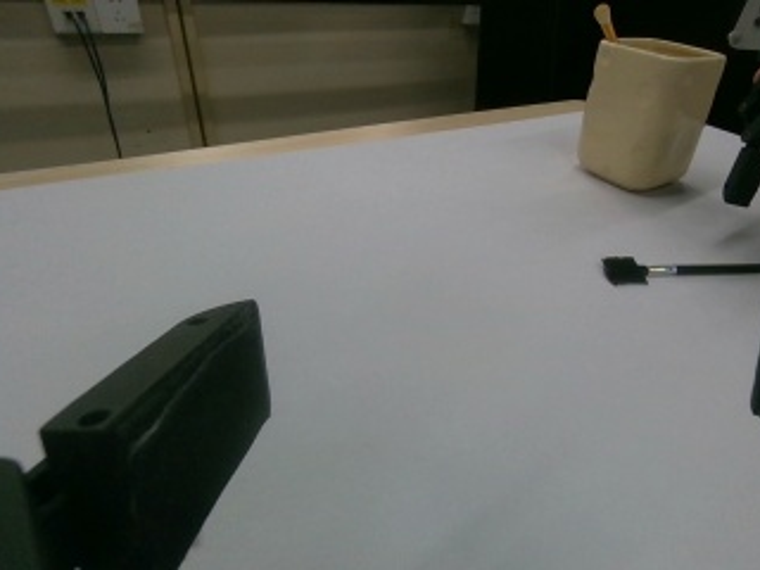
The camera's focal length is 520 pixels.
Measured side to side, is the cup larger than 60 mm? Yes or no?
Yes.

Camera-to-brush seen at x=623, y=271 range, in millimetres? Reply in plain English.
Looks like 326 mm.

